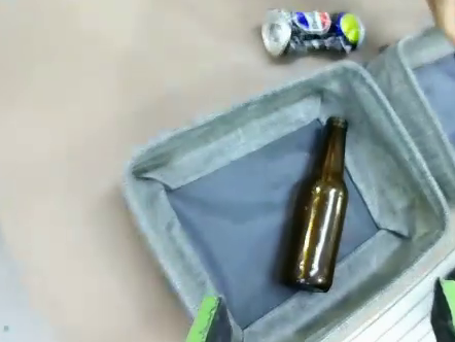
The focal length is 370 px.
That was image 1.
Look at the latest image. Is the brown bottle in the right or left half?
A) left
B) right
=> B
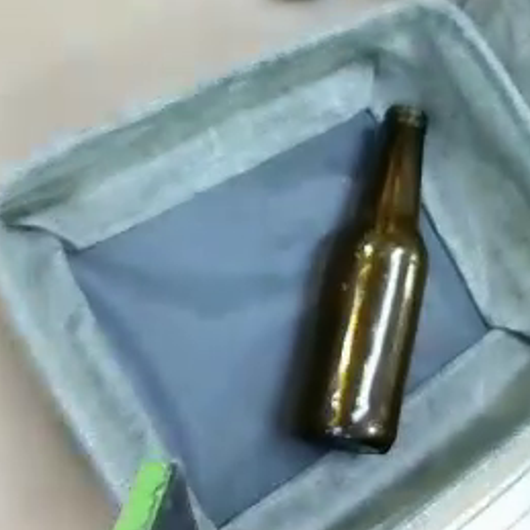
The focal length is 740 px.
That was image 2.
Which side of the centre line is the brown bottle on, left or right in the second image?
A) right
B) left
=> A
